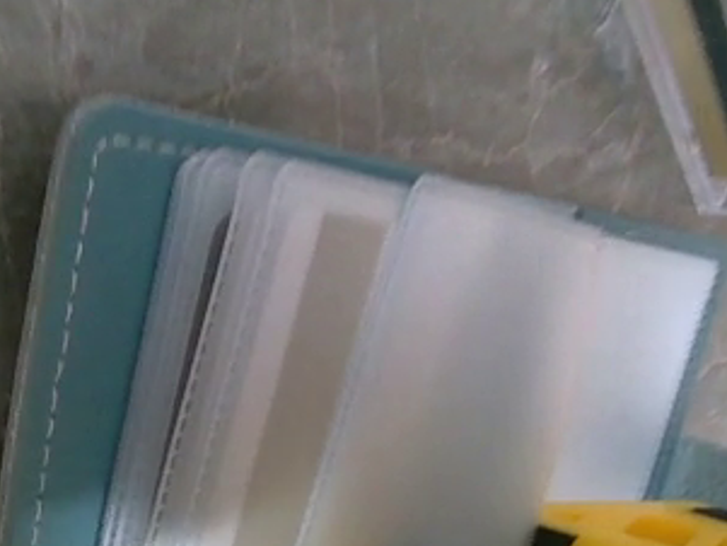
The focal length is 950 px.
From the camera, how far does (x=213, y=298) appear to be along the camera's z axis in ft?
0.33

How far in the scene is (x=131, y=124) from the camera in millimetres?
93

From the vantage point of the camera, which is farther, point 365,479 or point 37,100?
point 365,479

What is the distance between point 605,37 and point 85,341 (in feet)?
0.35

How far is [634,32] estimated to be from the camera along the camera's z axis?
170mm

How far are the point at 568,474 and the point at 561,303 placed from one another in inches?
1.68

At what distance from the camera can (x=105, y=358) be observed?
0.10 metres

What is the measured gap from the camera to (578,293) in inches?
6.21

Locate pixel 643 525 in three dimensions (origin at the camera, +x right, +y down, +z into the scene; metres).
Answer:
(0.046, 0.042, 0.158)

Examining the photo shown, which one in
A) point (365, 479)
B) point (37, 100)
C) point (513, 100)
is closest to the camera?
point (37, 100)

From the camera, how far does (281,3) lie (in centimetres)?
11.1

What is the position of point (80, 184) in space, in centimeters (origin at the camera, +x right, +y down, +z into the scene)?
(-2.7, -0.8, 9.0)

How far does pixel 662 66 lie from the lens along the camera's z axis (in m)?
0.18

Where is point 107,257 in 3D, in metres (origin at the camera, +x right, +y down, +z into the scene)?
(-0.025, -0.002, 0.093)

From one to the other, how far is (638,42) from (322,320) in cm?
8.9

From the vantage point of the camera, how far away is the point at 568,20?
0.15 meters

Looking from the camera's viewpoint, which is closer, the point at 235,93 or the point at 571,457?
the point at 235,93

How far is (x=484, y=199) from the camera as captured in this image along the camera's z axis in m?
0.13

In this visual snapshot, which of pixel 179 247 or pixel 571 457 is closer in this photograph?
pixel 179 247

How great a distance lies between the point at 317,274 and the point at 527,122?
57mm

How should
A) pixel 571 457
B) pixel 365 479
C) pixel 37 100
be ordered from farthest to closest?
pixel 571 457 → pixel 365 479 → pixel 37 100

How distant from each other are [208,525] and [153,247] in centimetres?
3.4

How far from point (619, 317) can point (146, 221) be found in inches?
4.29
